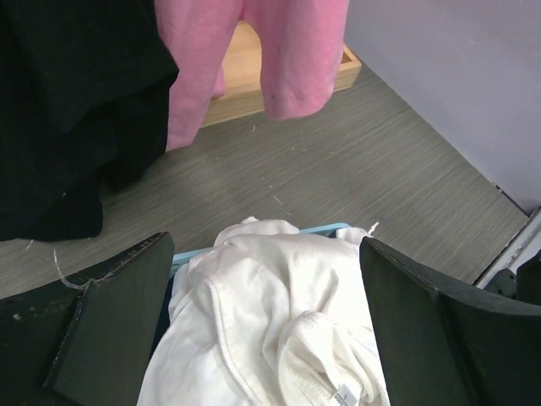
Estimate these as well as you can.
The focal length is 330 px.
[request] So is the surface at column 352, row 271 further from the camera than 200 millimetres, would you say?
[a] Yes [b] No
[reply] a
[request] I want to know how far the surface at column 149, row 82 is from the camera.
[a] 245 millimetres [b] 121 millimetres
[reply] a
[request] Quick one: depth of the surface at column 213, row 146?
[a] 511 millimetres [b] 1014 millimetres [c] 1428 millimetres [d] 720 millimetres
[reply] a
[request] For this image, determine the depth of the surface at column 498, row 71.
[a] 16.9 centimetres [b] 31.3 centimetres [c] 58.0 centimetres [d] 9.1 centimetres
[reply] c
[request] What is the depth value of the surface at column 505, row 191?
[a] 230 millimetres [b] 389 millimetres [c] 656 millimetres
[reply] c
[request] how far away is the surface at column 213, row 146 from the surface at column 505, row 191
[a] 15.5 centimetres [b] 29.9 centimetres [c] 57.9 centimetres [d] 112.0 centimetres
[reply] c
